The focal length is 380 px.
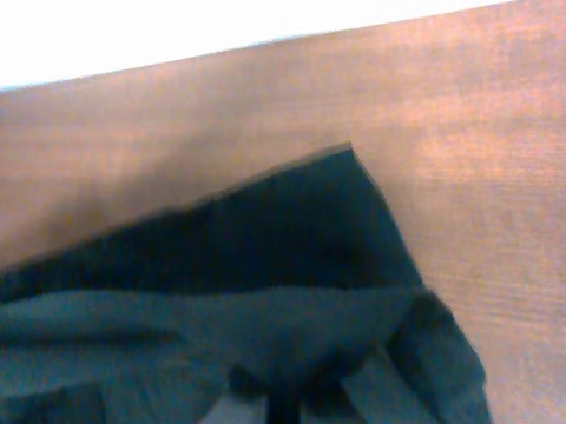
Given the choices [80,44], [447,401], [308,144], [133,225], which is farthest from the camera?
[80,44]

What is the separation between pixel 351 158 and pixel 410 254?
89 millimetres

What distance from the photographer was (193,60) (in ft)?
1.351

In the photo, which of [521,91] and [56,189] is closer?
[521,91]

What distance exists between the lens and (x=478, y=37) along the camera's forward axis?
29.0 cm

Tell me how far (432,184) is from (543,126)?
7.9 centimetres

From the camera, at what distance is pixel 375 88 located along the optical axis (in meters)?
0.313

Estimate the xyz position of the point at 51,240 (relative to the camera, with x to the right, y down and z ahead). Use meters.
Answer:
(-0.256, 0.032, 0.419)

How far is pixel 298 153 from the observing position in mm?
324

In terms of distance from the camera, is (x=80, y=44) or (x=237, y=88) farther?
(x=80, y=44)

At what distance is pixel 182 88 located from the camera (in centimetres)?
40.7

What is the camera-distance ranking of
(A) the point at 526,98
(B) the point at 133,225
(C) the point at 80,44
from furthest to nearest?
(C) the point at 80,44
(B) the point at 133,225
(A) the point at 526,98

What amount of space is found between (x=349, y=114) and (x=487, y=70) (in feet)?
0.344

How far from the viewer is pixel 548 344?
0.217 m

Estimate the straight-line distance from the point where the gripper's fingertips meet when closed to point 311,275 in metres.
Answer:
0.184

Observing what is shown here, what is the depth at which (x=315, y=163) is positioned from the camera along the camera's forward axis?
0.314 meters

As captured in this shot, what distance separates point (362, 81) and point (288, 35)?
0.325 feet

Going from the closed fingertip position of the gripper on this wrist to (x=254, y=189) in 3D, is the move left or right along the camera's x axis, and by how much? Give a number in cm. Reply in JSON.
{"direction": "left", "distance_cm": 2.4}

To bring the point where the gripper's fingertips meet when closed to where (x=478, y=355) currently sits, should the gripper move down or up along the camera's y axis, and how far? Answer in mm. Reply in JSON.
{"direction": "down", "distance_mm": 52}

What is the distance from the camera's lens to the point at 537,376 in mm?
215

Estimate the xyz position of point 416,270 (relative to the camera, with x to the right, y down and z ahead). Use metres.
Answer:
(0.090, 0.039, 0.258)

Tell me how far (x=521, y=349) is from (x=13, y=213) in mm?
532

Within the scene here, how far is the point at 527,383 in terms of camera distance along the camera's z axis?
0.708 feet

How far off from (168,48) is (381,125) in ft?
0.847

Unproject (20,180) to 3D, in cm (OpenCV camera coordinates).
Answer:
(-33.1, -3.9, 47.7)

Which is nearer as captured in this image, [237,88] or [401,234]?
[401,234]

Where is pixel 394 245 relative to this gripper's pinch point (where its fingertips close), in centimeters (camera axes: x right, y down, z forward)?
(7.8, -1.1, 17.1)
